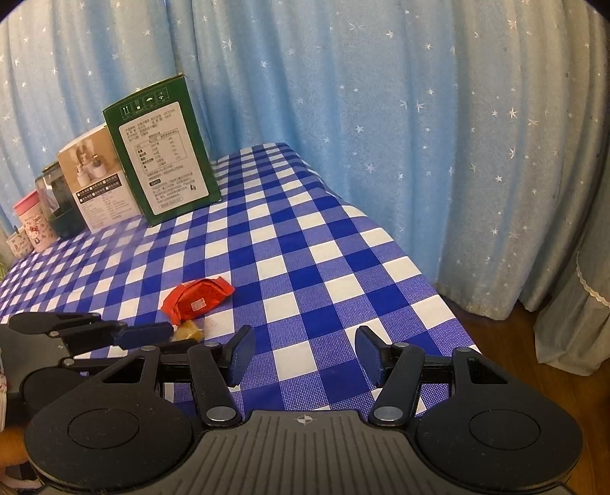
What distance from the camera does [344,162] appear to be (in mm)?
705

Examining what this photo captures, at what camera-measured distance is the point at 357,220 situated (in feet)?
1.020

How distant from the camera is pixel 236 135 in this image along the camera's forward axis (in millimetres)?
620

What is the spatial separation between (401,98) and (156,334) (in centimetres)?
68.3

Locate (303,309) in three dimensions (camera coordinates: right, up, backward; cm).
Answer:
(0.0, -3.7, -23.1)

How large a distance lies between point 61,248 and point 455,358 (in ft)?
2.198

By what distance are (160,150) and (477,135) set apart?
28.71 inches

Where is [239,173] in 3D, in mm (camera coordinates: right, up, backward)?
(-118, 166, -497)

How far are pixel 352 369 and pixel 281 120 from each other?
0.628 meters

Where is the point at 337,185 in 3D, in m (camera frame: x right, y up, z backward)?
(0.089, 0.210, -0.743)

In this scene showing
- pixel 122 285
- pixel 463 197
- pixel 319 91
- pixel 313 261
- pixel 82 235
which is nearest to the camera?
pixel 313 261

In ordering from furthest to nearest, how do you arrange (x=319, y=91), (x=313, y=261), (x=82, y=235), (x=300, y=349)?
(x=319, y=91)
(x=82, y=235)
(x=313, y=261)
(x=300, y=349)

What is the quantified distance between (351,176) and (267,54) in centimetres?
38.7

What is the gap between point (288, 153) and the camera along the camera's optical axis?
0.540m

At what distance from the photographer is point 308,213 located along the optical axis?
33.4 cm

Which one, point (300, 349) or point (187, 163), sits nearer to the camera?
point (300, 349)

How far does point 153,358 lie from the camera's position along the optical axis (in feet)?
0.257

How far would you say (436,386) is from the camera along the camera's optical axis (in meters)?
0.148

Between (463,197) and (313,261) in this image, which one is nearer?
(313,261)

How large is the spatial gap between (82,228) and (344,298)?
57.6 centimetres

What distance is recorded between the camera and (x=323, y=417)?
57 millimetres

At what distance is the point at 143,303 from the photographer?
26.6cm

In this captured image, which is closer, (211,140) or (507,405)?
(507,405)
